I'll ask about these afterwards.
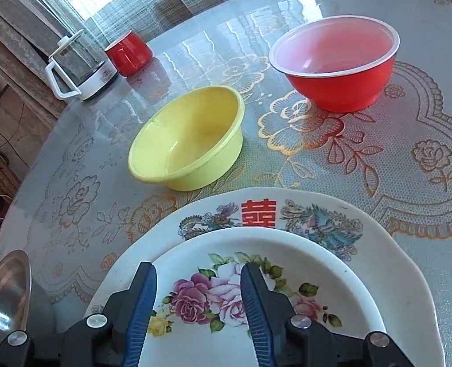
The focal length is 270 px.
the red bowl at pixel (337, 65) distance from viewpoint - 9.4 inches
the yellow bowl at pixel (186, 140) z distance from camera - 11.0 inches
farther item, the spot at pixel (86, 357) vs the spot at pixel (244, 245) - The spot at pixel (244, 245)
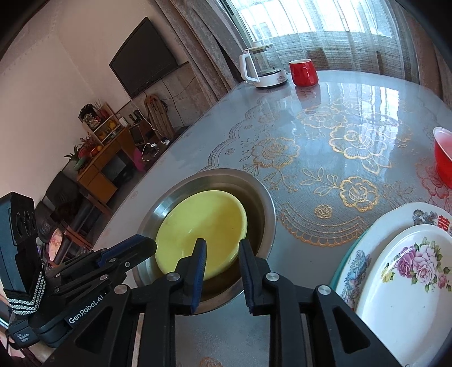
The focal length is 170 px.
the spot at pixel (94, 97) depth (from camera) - 77.8 inches
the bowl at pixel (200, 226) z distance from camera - 8.1 inches
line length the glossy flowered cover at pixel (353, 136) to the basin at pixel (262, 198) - 9.0 inches
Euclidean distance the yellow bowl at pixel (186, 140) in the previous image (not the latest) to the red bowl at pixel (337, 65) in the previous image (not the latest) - 6.9 inches
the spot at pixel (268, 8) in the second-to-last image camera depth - 18.2 inches
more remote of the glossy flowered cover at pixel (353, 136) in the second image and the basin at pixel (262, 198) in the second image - The glossy flowered cover
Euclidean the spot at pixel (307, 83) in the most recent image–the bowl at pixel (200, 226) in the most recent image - 21.0 inches
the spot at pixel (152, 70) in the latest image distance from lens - 48.3 inches
